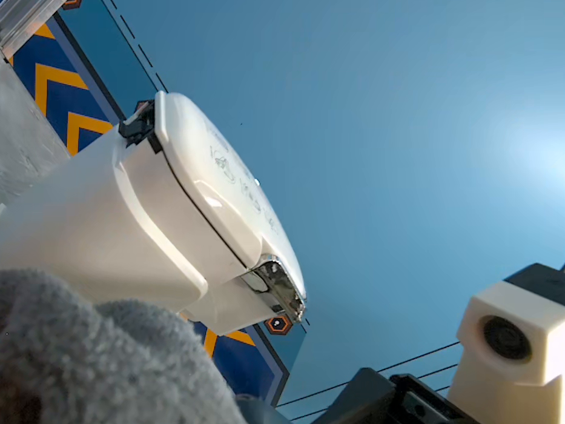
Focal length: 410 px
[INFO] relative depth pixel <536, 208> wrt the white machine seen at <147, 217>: 461 millimeters
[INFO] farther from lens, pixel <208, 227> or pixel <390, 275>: Pixel <390, 275>
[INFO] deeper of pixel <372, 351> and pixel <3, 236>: Pixel <372, 351>
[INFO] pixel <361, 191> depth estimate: 673 millimeters
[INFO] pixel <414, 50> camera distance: 614 millimeters
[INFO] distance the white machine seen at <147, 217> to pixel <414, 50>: 491 millimeters
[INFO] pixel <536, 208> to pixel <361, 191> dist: 230 millimeters
